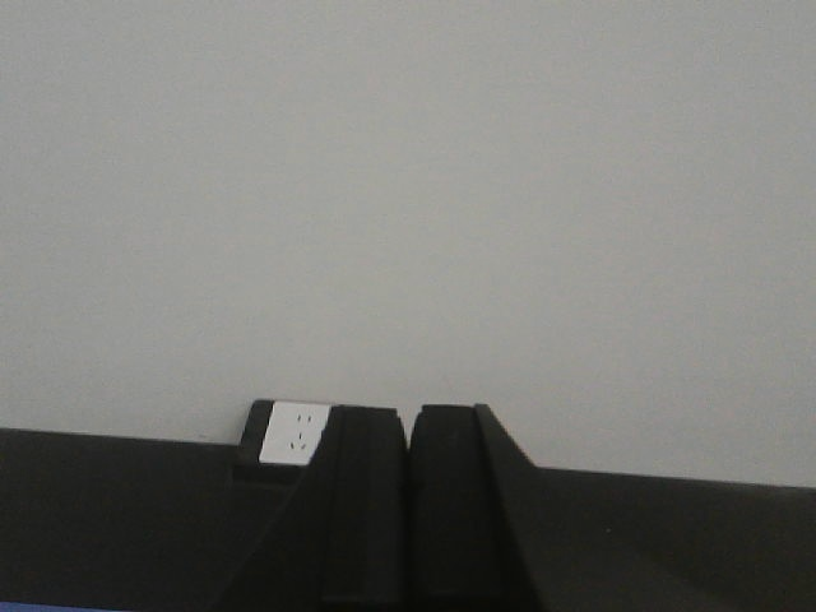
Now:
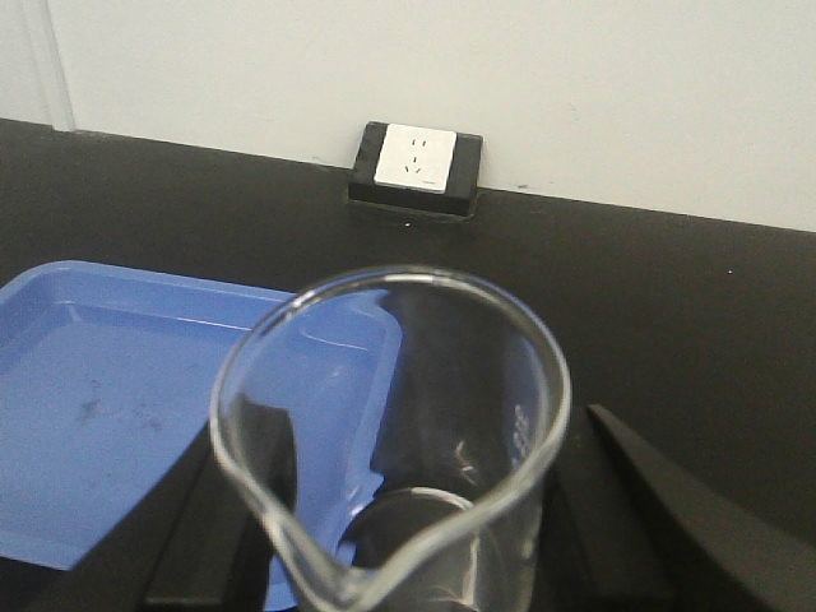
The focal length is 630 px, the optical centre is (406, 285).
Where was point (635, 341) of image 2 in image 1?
out of view
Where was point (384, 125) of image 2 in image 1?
[270, 402]
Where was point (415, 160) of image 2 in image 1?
[300, 436]
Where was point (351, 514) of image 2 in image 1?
out of view
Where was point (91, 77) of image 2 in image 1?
out of view
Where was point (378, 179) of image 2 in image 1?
[263, 458]
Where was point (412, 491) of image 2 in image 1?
out of view
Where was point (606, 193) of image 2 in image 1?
hidden
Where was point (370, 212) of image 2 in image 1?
[255, 494]
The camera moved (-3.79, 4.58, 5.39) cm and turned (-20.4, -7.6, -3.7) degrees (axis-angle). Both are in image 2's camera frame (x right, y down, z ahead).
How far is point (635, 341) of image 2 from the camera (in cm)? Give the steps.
Match in image 1: out of view, so can't triangulate
Estimated depth ≈ 56.4 cm
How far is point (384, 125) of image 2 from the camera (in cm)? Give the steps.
Match in image 1: (270, 402)
Lens distortion: small
Corrected for the turn = (270, 402) rotated by (20.4, 7.6, 3.7) degrees = (356, 169)
Disparity in y = 169 − 125 = 44 px
Pixels from centre = 169 − 285 = -116 px
Depth = (focal length × move down − pixels from centre × move ahead) / disparity = (630 × 4.58 − (-116) × 5.39) / 44 = (2885.4 − (-625.24)) / 44 = 3510.64 / 44 = 79.8 cm
